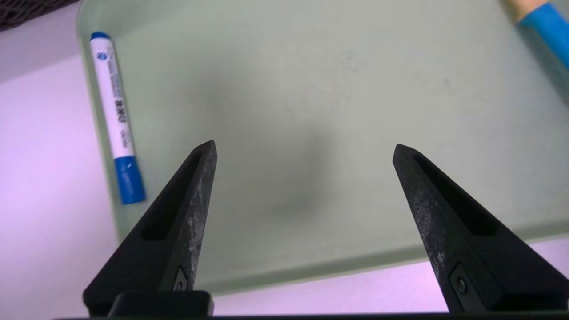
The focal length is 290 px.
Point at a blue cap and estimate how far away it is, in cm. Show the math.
Position in the image: (131, 188)
Edges: (125, 156), (134, 202)
Apparent span = √((134 - 125)² + (202 - 156)²) = 47 px
Actual span ≈ 3.8 cm
Distance = focal length × actual span / apparent span = 290 × 3.8 / 47 = 23.4 cm
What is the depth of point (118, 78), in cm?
24.3
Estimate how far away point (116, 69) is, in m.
0.242
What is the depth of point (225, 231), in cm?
22.6
